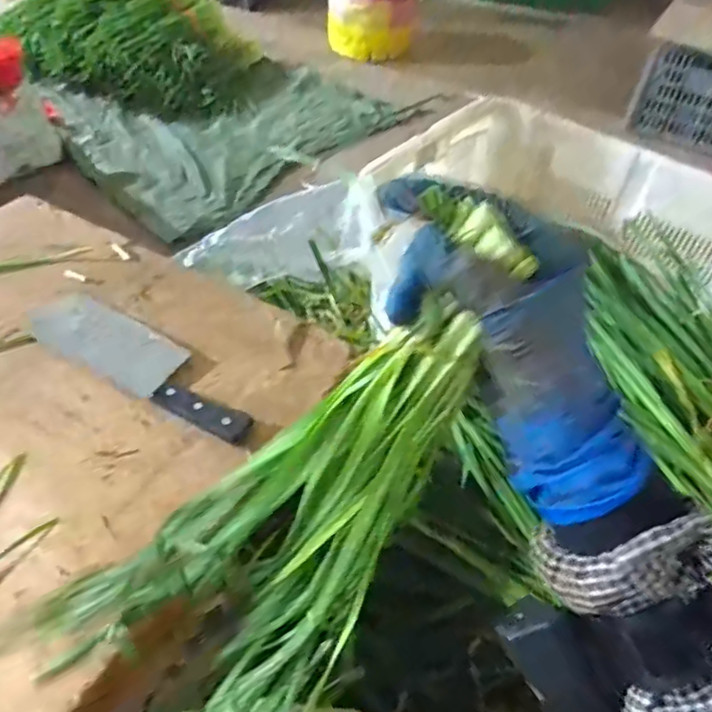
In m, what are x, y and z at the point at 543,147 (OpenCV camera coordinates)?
(0.356, -0.395, 1.115)

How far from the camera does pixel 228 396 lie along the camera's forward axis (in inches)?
22.14

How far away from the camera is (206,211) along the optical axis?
1399 mm

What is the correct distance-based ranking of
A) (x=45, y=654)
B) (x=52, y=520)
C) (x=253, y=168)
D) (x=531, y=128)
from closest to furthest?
1. (x=45, y=654)
2. (x=52, y=520)
3. (x=531, y=128)
4. (x=253, y=168)

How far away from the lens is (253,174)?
1672mm

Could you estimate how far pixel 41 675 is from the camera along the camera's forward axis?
395 millimetres

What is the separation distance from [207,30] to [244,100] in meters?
0.25

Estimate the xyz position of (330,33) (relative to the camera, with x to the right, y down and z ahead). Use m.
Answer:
(-0.089, -1.124, 2.053)

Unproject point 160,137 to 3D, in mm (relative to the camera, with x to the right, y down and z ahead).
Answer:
(-537, -600, 1619)

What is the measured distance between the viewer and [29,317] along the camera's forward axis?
60.9cm

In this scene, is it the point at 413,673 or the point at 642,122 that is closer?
the point at 413,673

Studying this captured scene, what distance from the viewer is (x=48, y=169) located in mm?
1482

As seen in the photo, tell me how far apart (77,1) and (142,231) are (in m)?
0.88

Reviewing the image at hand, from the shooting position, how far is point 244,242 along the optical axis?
0.87 meters

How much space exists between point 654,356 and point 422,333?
0.43 meters

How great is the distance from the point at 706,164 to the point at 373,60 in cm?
114.2

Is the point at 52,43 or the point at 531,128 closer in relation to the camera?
the point at 531,128

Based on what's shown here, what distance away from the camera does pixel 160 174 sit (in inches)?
59.31

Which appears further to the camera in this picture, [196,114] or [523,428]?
[196,114]

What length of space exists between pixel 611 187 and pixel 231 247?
71.3cm

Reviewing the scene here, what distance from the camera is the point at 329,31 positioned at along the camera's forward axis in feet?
6.72

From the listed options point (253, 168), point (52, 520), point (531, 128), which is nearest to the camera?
point (52, 520)

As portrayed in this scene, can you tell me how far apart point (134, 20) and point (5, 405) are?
5.246 feet
